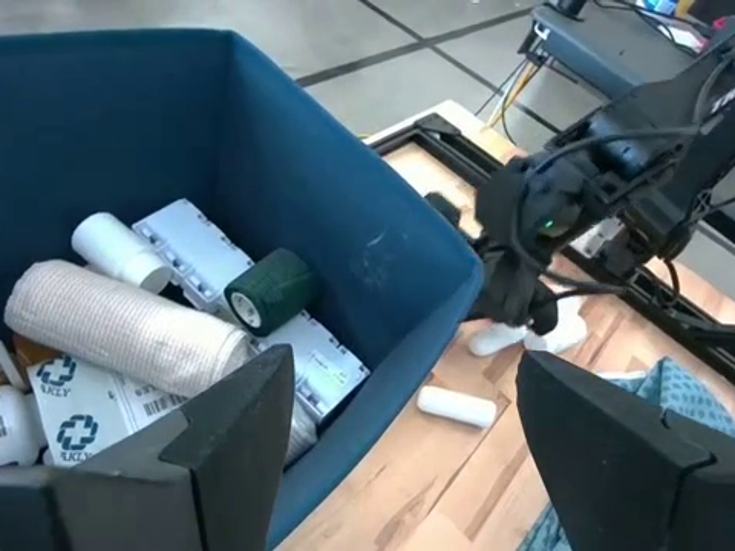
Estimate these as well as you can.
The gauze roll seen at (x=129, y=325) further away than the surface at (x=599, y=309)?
no
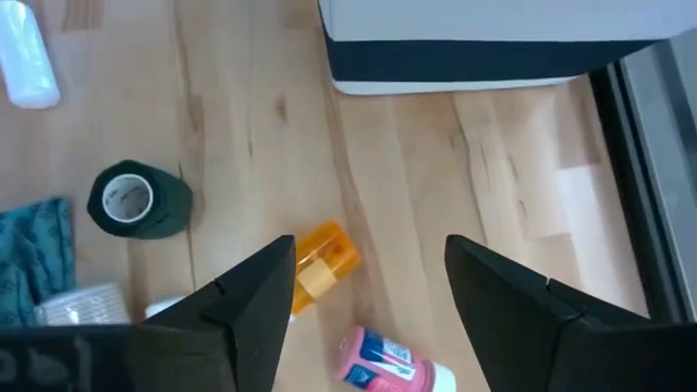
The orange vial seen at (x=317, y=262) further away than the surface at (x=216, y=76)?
no
